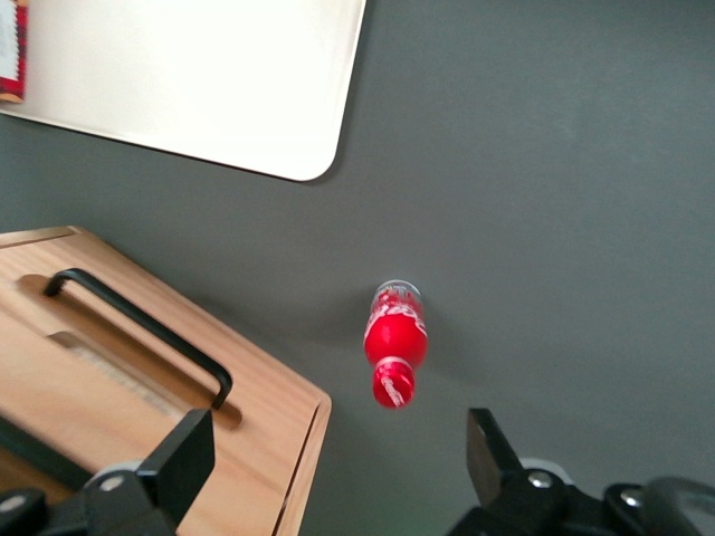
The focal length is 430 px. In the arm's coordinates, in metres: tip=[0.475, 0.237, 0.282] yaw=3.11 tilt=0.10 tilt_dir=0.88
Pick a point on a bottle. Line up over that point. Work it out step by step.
Bottle: pixel (396, 334)
Going straight down, the gripper lands at: (372, 259)
Gap right in the picture ≈ 0.022 m
Gap up in the picture ≈ -0.035 m
Picture right, in the arm's axes = (cos(yaw), sin(yaw)) = (cos(3.11), sin(3.11)) = (-1.000, 0.032)
Picture up, in the arm's axes = (-sin(yaw), cos(yaw)) = (-0.032, -1.000)
Move = gap right · picture right + gap up · picture up = 0.022 · (-1.000, 0.032) + (-0.035) · (-0.032, -1.000) = (-0.021, 0.036) m
Goal = tip + move = (0.475, 0.237) + (-0.021, 0.036) = (0.454, 0.273) m
Distance to move = √((-0.021)² + 0.036²) = 0.042 m
Lined up already (within 0.02 m)? 0.042 ≥ 0.02, so no
